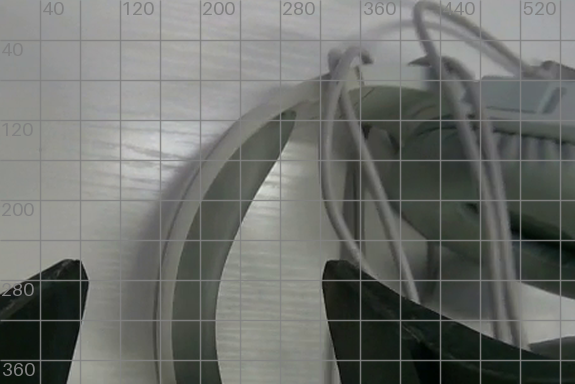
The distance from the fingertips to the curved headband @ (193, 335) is 1.9 in.
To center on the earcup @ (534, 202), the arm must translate right.
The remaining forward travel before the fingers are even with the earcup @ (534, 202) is 0.7 in.
